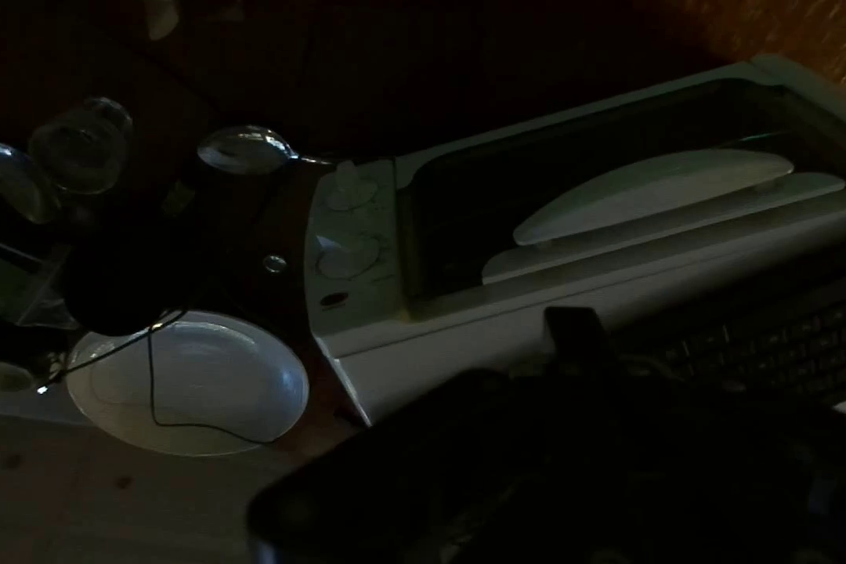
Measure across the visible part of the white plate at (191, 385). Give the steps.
Actual span ≈ 22.5 cm
Edges: (81, 412), (301, 362)
Span in pixels = √((301 − 81)² + (412 − 362)²) = 226 px
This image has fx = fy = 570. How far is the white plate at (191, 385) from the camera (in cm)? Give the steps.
Distance = focal length × actual span / span in pixels = 570 × 22.5 / 226 = 56.7 cm
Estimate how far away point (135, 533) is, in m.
1.455
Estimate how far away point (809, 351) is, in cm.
35.2
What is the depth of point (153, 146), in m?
0.439
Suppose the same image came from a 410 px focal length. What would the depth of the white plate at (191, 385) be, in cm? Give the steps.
Distance = focal length × actual span / span in pixels = 410 × 22.5 / 226 = 40.8 cm
